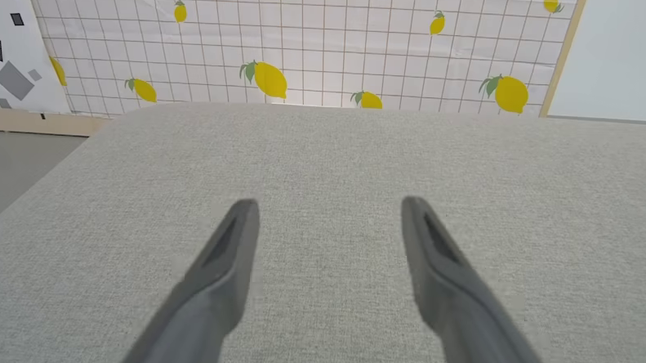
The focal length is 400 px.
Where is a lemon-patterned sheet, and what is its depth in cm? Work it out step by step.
Position in the image: (385, 6)
Edge pixels: (36, 9), (573, 9)
Size in the image = 573 - 36 = 537 px
Physical size ~ 124.6 cm
Depth = focal length * physical size / size in the image = 400 * 124.6 / 537 = 92.8 cm
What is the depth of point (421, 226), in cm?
9.3
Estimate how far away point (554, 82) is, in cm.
93.7
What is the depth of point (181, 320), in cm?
7.2
